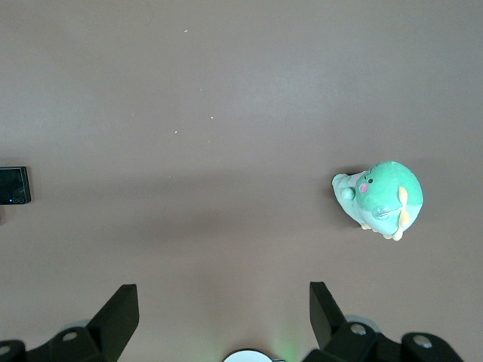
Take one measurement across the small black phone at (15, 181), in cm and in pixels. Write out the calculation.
True span ≈ 8.3 cm
Edge pixels: (15, 167), (15, 204)
Apparent span = 204 − 167 = 37 px
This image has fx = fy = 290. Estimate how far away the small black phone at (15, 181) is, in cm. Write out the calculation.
Distance from the camera = focal length × true span ÷ apparent span = 290 × 8.3 ÷ 37 = 65.1 cm
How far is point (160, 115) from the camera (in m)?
0.61
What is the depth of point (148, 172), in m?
0.64
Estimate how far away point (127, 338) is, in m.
0.14
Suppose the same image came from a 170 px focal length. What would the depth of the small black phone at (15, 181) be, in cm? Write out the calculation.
Distance from the camera = focal length × true span ÷ apparent span = 170 × 8.3 ÷ 37 = 38.1 cm
